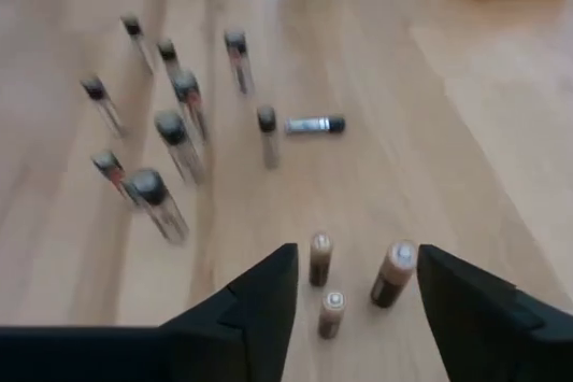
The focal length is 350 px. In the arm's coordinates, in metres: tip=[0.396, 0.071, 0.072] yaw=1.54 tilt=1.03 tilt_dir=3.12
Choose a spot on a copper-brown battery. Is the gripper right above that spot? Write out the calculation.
Copper-brown battery: pixel (398, 267)
Going straight down, the gripper lands at: (350, 333)
Offset right in the picture: about 0.019 m
Offset up in the picture: about 0.013 m
Picture right, in the arm's axes = (cos(yaw), sin(yaw)) = (cos(1.54), sin(1.54)) = (0.031, 1.000)
Picture up, in the arm's axes = (-sin(yaw), cos(yaw)) = (-1.000, 0.031)
Move = offset right * picture right + offset up * picture up = 0.019 * (0.031, 1.000) + 0.013 * (-1.000, 0.031) = (-0.012, 0.019) m
Goal = tip + move = (0.396, 0.071) + (-0.012, 0.019) = (0.384, 0.090) m
Length of the move = sqrt((-0.012)^2 + 0.019^2) = 0.022 m
Lined up (within 0.02 m)? 0.022 >= 0.02, so no
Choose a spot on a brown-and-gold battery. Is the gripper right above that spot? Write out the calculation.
Brown-and-gold battery: pixel (321, 243)
Going straight down, the gripper lands at: (350, 333)
Offset right in the picture: about -0.013 m
Offset up in the picture: about 0.025 m
Picture right, in the arm's axes = (cos(yaw), sin(yaw)) = (cos(1.54), sin(1.54)) = (0.031, 1.000)
Picture up, in the arm's axes = (-sin(yaw), cos(yaw)) = (-1.000, 0.031)
Move = offset right * picture right + offset up * picture up = -0.013 * (0.031, 1.000) + 0.025 * (-1.000, 0.031) = (-0.025, -0.012) m
Goal = tip + move = (0.396, 0.071) + (-0.025, -0.012) = (0.371, 0.059) m
Length of the move = sqrt((-0.025)^2 + (-0.012)^2) = 0.028 m
Lined up (within 0.02 m)? 0.028 >= 0.02, so no
